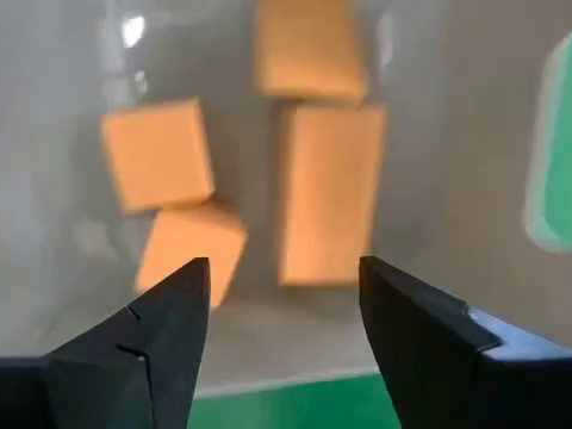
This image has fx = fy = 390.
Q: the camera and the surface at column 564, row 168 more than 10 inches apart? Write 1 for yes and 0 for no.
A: 0
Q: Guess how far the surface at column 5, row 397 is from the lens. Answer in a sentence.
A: From where the picture was taken, the surface at column 5, row 397 is about 1.3 inches away.
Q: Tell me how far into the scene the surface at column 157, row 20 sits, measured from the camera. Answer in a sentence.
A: From where the picture was taken, the surface at column 157, row 20 is about 5.0 inches away.
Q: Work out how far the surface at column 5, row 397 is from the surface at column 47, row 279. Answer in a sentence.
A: The vector from the surface at column 5, row 397 to the surface at column 47, row 279 has a length of 5.4 inches.
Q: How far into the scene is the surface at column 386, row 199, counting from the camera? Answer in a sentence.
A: Looking through the camera, the surface at column 386, row 199 is about 6.3 inches away.
